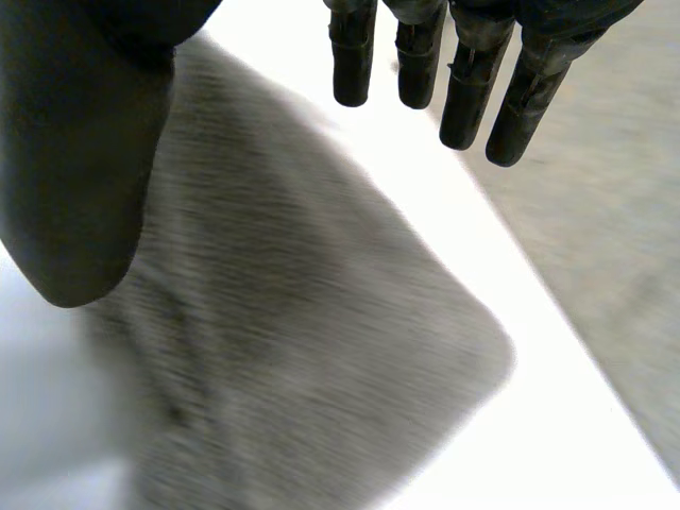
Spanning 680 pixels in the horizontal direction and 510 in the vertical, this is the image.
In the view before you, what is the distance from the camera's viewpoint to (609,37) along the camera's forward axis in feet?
1.972

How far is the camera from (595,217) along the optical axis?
0.591m

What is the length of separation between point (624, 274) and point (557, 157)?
0.197 metres

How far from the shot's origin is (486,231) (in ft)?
2.016

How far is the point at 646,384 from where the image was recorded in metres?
0.532

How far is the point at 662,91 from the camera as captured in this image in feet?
1.809

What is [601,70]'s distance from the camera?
604 mm

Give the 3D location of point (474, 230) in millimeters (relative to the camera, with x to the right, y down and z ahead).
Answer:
(194, -30, 588)

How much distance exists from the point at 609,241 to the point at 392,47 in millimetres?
521

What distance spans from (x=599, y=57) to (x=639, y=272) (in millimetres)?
317

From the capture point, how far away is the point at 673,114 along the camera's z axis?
1.778 ft

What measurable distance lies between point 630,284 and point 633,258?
34 mm

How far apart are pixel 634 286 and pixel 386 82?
0.499m

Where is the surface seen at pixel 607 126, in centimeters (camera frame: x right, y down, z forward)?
(38.7, -17.8, 59.3)

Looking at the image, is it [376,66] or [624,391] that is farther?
[376,66]

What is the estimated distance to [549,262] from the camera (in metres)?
0.627

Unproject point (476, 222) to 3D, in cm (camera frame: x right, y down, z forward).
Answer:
(20.5, -4.2, 61.2)

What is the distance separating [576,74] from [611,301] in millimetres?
341

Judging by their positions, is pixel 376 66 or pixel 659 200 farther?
pixel 376 66

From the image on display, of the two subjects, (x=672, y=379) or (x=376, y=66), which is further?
(x=376, y=66)

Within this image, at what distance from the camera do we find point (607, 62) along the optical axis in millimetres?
600
